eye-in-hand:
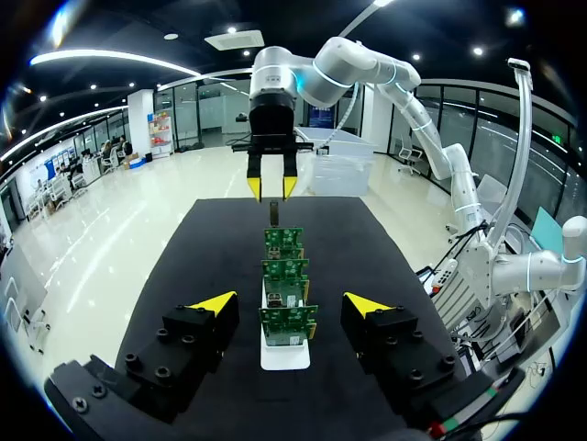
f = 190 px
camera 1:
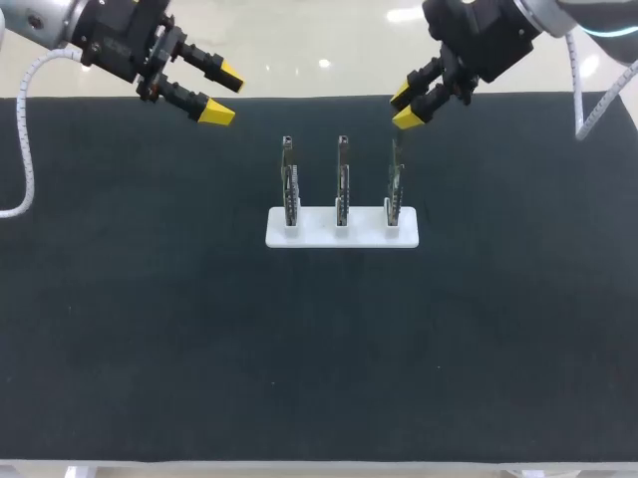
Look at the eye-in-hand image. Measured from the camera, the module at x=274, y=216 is 0.3m away.
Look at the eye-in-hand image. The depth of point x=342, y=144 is 2.2m.
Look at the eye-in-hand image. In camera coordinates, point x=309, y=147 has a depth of 0.3m.
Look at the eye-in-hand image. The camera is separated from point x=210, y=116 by 4.6m.
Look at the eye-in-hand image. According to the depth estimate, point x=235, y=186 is 2.7m from the camera.
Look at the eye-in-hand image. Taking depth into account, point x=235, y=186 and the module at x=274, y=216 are 2.6m apart.
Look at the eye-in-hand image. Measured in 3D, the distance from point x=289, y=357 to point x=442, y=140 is 5.0m.
